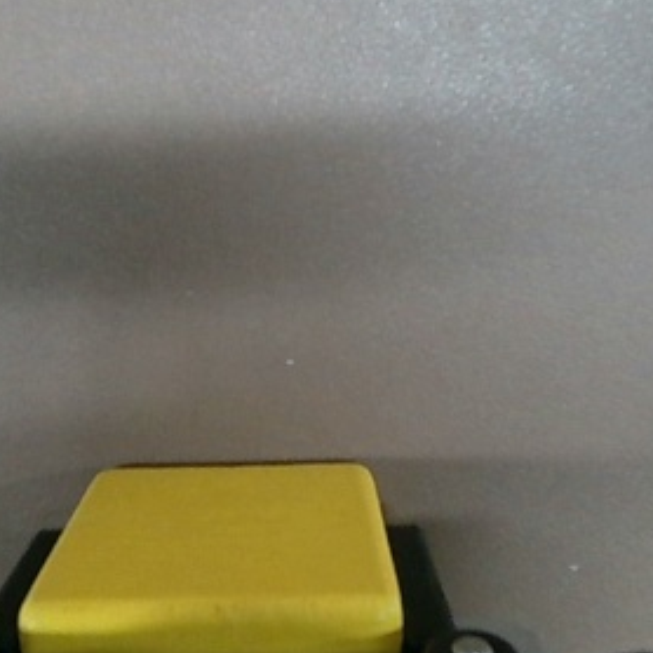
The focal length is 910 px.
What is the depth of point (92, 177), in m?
0.149
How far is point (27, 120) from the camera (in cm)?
14.7
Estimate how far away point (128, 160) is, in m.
0.149
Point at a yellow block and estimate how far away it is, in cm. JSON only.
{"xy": [207, 621], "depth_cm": 11.6}
